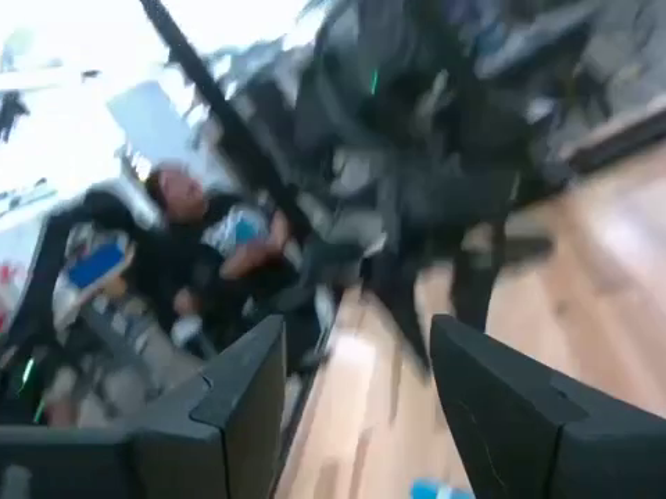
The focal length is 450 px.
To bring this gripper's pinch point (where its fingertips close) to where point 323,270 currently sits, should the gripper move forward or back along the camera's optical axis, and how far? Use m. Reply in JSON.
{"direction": "forward", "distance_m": 0.206}

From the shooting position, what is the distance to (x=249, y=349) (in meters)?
0.084

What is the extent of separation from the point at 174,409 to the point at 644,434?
0.057 metres

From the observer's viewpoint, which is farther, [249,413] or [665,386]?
[665,386]

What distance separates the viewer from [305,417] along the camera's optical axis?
55.8 cm

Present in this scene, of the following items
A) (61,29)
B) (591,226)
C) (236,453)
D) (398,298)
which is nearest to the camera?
(236,453)

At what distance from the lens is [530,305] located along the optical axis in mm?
500

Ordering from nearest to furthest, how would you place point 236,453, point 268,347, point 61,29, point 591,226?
1. point 236,453
2. point 268,347
3. point 591,226
4. point 61,29

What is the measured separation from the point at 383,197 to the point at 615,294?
272 mm

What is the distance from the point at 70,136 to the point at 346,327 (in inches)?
140.87

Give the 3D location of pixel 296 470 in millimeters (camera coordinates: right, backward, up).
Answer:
(-40, -484, -240)

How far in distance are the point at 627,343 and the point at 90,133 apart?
3.941 m

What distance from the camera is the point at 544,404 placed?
0.064 metres

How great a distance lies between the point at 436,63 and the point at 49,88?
355.7 cm

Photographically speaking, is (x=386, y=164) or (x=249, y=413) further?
(x=386, y=164)

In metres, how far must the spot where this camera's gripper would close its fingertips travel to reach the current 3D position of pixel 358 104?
0.253

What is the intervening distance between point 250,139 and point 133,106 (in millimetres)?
3517

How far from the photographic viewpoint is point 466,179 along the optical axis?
11.57 inches

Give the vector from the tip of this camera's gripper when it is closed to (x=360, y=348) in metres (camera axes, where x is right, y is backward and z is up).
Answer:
(0.031, -0.519, -0.119)

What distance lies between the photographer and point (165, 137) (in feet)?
12.792

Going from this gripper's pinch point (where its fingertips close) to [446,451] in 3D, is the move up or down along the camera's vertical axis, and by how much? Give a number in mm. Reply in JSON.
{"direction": "down", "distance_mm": 157}

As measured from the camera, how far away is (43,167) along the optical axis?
333.7 cm

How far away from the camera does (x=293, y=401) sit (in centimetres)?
60.7

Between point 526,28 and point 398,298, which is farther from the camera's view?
point 526,28

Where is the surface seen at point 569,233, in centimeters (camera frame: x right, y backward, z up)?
(29.6, -57.5, 2.0)

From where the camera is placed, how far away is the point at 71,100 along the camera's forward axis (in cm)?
341.6

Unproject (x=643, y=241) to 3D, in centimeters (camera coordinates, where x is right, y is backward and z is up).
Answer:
(32.5, -48.3, 0.8)
